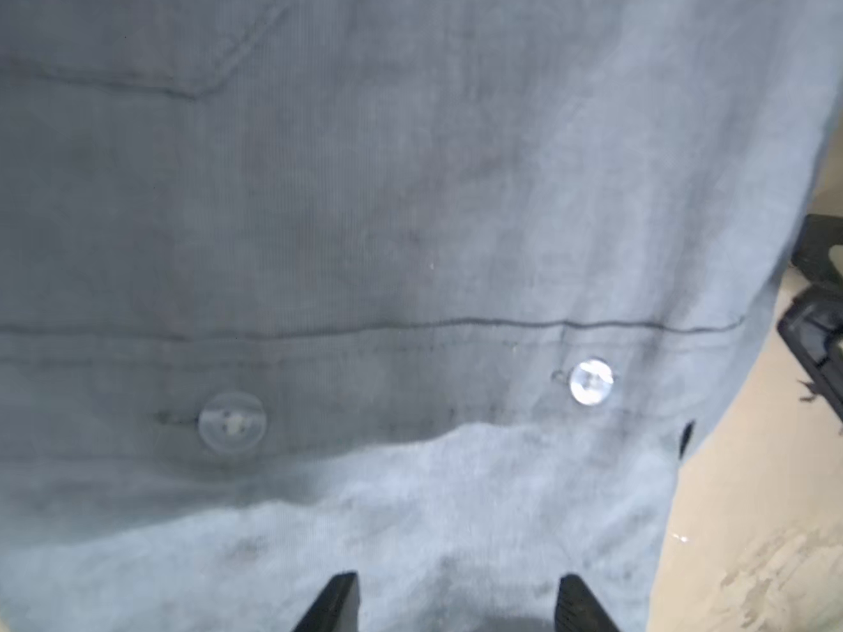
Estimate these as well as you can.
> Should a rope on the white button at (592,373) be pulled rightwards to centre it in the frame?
No
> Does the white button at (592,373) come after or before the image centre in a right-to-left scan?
Before
